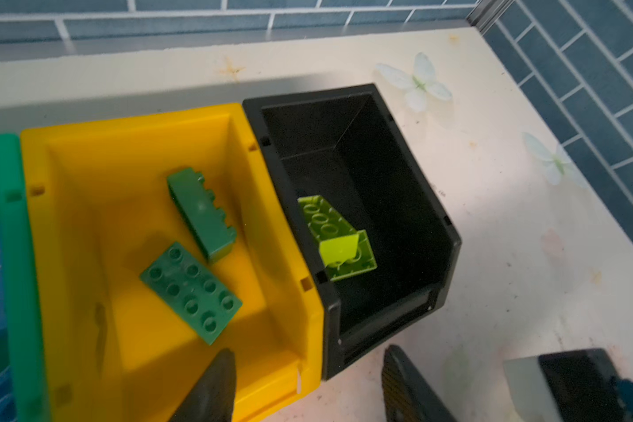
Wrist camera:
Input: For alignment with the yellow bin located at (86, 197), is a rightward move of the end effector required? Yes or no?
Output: no
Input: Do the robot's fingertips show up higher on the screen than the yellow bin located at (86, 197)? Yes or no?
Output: no
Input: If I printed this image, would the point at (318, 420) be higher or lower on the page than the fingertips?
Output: lower
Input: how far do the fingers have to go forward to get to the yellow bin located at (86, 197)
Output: 11.9cm
